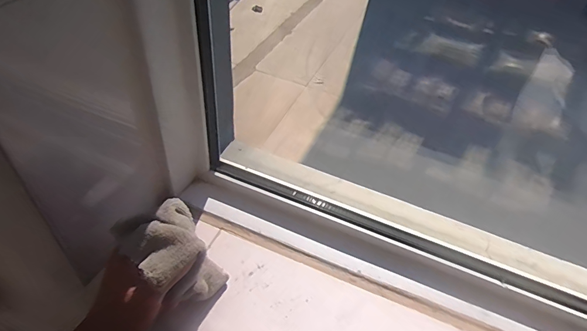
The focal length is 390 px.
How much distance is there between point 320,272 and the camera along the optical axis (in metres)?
0.47

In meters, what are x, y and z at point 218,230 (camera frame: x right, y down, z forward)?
(-0.098, 0.085, 0.504)

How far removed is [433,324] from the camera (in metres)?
0.44

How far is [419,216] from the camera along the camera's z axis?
58.2 centimetres

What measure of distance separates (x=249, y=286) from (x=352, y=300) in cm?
12.1

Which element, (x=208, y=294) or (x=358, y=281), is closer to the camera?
(x=208, y=294)

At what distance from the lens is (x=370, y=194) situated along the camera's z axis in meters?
0.61

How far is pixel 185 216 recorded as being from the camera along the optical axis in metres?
0.40

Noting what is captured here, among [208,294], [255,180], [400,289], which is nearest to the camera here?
[208,294]

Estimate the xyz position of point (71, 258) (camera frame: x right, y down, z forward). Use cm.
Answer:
(-24.9, 10.4, 43.3)

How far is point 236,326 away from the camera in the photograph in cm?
42.3

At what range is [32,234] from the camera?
28.66 inches

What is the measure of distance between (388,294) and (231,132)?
1.215 ft

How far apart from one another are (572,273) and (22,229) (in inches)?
35.72

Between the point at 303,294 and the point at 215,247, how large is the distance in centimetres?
12.2

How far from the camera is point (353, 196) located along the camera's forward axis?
60.8cm

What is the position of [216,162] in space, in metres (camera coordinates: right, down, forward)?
(-0.108, -0.005, 0.540)

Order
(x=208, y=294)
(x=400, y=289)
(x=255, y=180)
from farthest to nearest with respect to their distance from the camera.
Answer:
(x=255, y=180) → (x=400, y=289) → (x=208, y=294)

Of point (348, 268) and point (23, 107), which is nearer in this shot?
point (348, 268)

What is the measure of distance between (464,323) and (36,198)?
510 mm

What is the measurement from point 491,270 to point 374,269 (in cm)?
14.0

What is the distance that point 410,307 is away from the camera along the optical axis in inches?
17.73

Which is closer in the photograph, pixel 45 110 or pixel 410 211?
pixel 410 211
